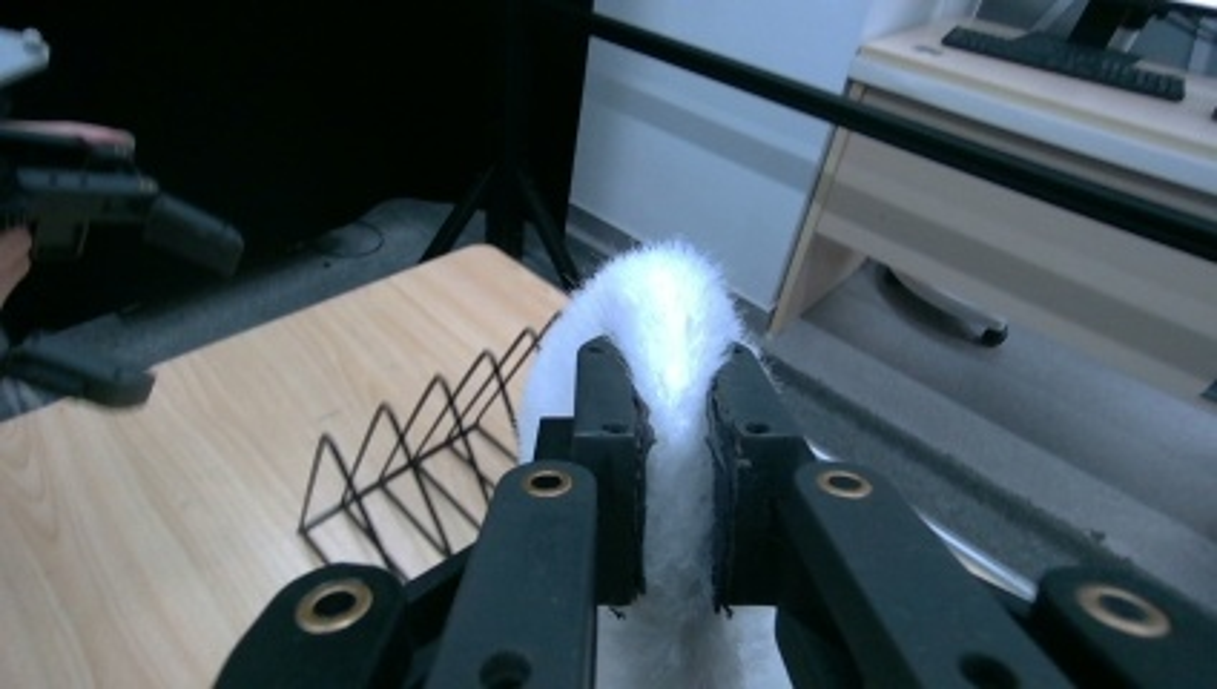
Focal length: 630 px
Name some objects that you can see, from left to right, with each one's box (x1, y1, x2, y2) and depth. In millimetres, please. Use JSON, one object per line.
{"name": "wooden desk", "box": [0, 247, 565, 689], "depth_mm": 421}
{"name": "black wire rack", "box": [299, 324, 548, 580], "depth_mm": 479}
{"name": "black tripod stand", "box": [419, 0, 580, 290], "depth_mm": 1675}
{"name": "wooden desk", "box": [769, 23, 1217, 408], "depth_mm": 1110}
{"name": "black keyboard", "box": [941, 26, 1185, 100], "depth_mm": 1256}

